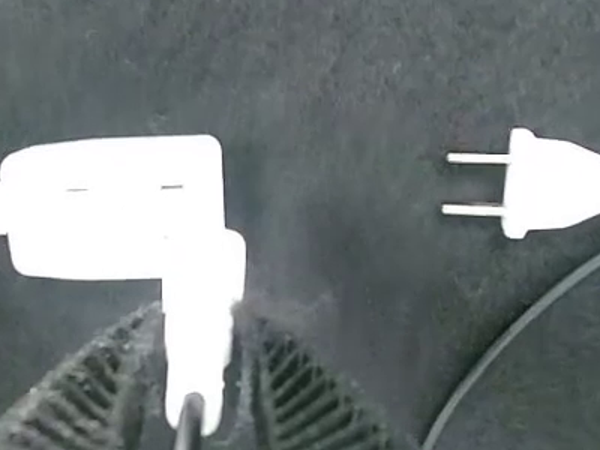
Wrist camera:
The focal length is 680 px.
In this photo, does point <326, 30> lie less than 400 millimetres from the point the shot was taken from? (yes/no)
Yes

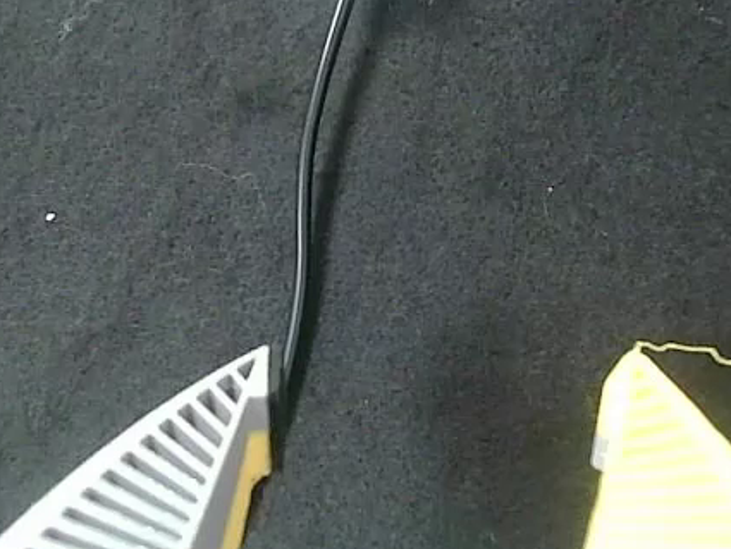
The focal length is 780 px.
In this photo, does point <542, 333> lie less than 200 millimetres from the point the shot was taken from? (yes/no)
Yes

